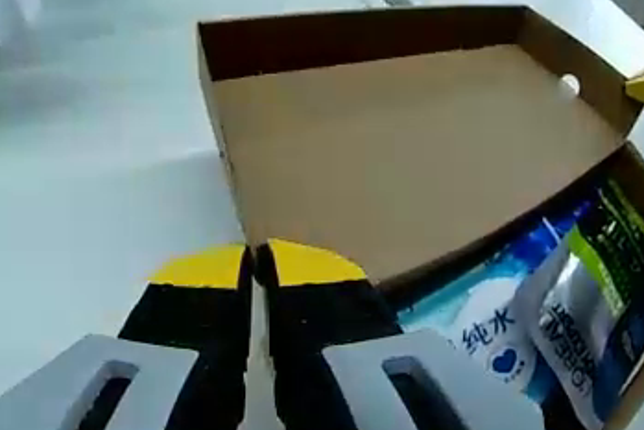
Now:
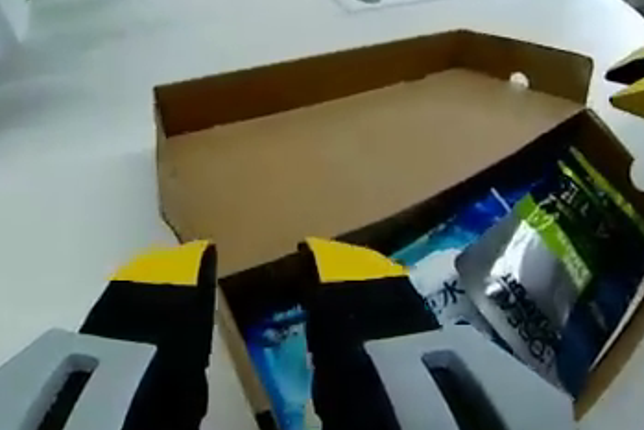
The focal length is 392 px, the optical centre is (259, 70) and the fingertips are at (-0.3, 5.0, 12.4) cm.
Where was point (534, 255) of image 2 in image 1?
[579, 287]
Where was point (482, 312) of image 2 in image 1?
[535, 343]
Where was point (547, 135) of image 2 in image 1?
[594, 168]
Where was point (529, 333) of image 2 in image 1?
[573, 362]
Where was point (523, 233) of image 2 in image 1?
[570, 264]
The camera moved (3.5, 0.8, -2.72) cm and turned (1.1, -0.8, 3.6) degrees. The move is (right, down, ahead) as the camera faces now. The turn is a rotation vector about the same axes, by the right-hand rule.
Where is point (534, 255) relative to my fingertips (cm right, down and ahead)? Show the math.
Match in image 1: (579, 287)
Lens distortion: too large to triangulate
Estimated depth: about 15.8 cm
Right of the camera: about 15.2 cm
Down from the camera: about 10.3 cm
Offset = (right, down, depth) - fingertips = (15.2, 10.3, 15.8) - (-0.3, 5.0, 12.4) = (15.5, 5.3, 3.4) cm
Would closing now pinch that exact spot? no
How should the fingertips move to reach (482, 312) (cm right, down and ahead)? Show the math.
Match in image 1: (535, 343)
Lens distortion: too large to triangulate
Estimated depth: about 14.0 cm
Right of the camera: about 10.9 cm
Down from the camera: about 11.8 cm
Offset = (right, down, depth) - fingertips = (10.9, 11.8, 14.0) - (-0.3, 5.0, 12.4) = (11.2, 6.8, 1.6) cm
Would closing now pinch that exact spot? no
